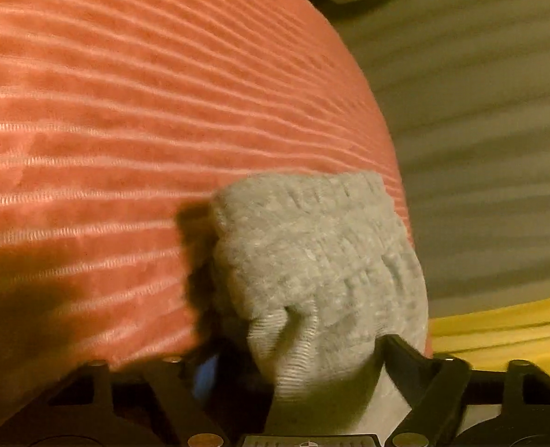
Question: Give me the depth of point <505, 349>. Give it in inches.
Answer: about 36.3 inches

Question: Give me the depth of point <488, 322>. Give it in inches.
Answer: about 38.1 inches

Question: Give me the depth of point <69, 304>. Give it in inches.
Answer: about 3.3 inches

